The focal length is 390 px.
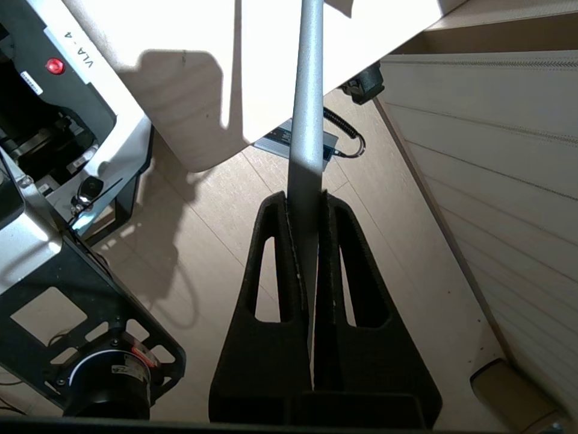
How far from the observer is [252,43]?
256mm

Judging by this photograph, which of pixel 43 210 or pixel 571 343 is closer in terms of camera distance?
pixel 43 210

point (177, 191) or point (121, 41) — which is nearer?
point (121, 41)

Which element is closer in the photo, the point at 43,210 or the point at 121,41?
the point at 121,41

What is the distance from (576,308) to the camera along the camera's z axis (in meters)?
0.926

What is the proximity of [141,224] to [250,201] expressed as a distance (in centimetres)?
33.2

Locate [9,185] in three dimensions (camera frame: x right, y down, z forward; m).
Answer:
(-0.290, -0.033, 0.388)

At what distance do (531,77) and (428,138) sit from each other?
455 mm

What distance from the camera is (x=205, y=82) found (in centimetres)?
25.8

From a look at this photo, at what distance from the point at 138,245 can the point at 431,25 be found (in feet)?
3.439

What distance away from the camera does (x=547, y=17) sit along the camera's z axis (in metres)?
0.193

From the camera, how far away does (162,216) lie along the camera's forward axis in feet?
3.716

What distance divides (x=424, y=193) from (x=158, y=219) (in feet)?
2.872

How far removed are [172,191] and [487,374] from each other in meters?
1.601

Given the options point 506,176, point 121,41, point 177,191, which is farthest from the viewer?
point 177,191

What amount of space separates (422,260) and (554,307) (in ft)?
1.593

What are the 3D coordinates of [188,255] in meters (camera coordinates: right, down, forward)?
(-0.313, 0.120, 1.198)

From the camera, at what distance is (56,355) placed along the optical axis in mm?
441

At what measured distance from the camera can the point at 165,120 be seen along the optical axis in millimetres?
264

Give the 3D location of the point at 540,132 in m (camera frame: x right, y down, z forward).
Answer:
(0.404, -0.136, 0.640)

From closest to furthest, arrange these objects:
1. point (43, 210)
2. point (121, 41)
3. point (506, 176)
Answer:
point (121, 41) → point (43, 210) → point (506, 176)

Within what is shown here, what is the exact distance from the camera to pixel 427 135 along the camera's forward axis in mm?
1031

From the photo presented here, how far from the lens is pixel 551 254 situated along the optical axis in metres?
0.864
